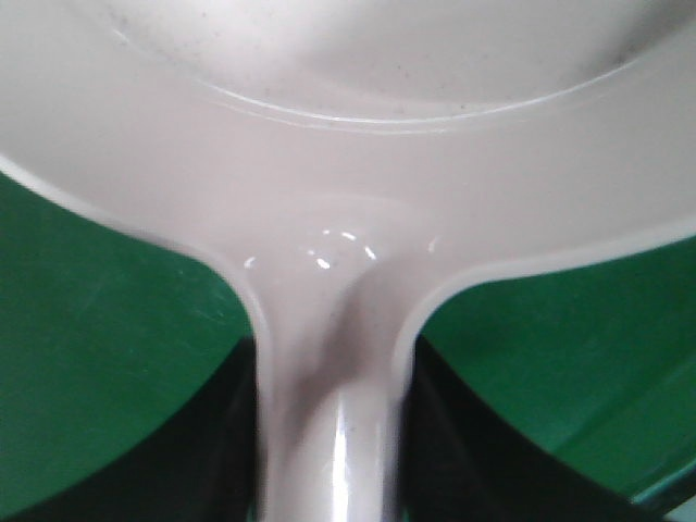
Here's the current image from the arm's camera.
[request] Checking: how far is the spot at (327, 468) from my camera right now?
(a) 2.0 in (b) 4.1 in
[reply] (b) 4.1 in
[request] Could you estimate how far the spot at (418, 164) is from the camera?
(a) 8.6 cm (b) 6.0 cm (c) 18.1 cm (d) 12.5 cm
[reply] (d) 12.5 cm
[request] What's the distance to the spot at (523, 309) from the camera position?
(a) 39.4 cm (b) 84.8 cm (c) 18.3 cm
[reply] (c) 18.3 cm
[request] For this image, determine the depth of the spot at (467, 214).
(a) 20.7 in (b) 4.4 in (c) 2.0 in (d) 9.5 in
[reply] (b) 4.4 in
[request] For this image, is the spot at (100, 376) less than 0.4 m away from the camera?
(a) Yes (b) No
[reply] (a) Yes
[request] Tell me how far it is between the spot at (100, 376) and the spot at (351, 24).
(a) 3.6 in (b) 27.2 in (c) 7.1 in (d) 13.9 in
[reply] (c) 7.1 in
